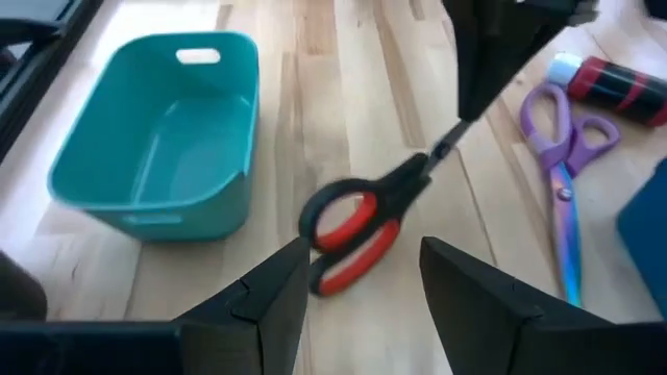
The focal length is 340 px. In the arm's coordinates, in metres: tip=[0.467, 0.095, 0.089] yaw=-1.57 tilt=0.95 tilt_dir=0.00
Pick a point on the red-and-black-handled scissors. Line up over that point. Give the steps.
Red-and-black-handled scissors: pixel (349, 223)
Spot straight below the gripper: (356, 325)
Error right in the picture ≈ -0.004 m
Error up in the picture ≈ 0.041 m
Picture right, in the arm's axes = (cos(yaw), sin(yaw)) = (cos(-1.57), sin(-1.57)) = (0.001, -1.000)
Picture up, in the arm's axes = (-sin(yaw), cos(yaw)) = (1.000, 0.001)
Move = error right · picture right + error up · picture up = -0.004 · (0.001, -1.000) + 0.041 · (1.000, 0.001) = (0.041, 0.004) m
Goal = tip + move = (0.467, 0.095) + (0.041, 0.004) = (0.508, 0.099) m
Distance to move = √(0.041² + 0.004²) = 0.041 m
Lined up already (within 0.02 m)? 0.041 ≥ 0.02, so no
